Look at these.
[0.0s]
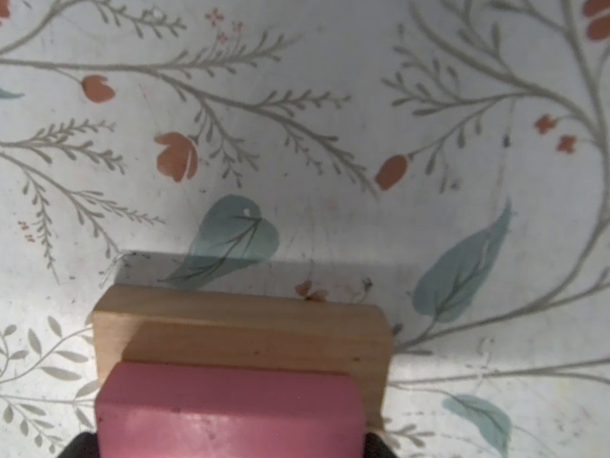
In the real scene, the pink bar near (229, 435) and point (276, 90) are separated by 7cm, point to point.
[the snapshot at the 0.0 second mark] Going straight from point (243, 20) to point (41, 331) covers 10cm.
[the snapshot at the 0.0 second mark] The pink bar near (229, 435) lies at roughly 8cm from the camera.
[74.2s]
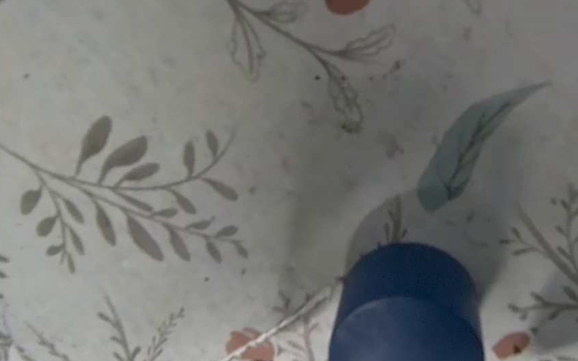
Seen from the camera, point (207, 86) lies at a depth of 9cm.
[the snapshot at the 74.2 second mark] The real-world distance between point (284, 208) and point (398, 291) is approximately 3cm.
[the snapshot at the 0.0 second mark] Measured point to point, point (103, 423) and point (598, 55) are 13cm apart.
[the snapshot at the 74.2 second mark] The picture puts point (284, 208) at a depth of 10cm.
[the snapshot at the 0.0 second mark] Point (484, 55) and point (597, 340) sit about 8cm from each other.
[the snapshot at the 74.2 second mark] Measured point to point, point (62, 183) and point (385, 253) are 7cm apart.
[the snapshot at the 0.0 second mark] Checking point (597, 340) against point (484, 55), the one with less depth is point (484, 55).
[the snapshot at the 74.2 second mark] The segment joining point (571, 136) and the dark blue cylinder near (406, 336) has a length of 5cm.
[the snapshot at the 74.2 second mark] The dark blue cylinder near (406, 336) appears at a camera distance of 8cm.
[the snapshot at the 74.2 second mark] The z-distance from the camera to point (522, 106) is 7cm.
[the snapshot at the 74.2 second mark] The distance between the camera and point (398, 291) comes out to 8cm.
